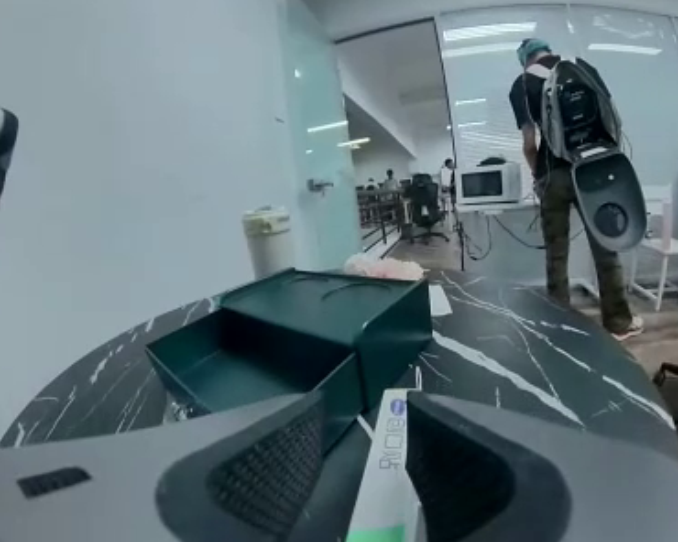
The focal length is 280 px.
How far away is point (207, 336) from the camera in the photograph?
1.169 ft

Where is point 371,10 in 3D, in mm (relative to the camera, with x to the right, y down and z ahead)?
(224, -2163, 1753)

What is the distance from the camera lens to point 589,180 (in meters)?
0.932

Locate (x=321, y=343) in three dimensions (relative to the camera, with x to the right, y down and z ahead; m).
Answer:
(-0.016, 0.065, 0.245)

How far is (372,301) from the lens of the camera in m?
0.299

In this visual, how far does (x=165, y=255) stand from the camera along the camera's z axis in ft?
2.847

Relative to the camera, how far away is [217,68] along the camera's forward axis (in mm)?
1008

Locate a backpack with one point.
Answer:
[579, 114]

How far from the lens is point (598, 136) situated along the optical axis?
855 mm

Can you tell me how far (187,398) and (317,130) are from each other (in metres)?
1.941

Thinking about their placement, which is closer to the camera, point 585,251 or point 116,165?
point 116,165

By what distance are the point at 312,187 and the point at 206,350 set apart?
1365 millimetres

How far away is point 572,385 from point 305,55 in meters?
2.224

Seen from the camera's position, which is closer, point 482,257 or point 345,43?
point 482,257

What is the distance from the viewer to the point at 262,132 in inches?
52.37

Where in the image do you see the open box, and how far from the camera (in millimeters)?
(272, 332), 297 millimeters

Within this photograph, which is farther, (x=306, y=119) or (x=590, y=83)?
(x=306, y=119)

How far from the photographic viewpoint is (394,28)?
1.776 m

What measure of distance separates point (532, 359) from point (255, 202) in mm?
1285
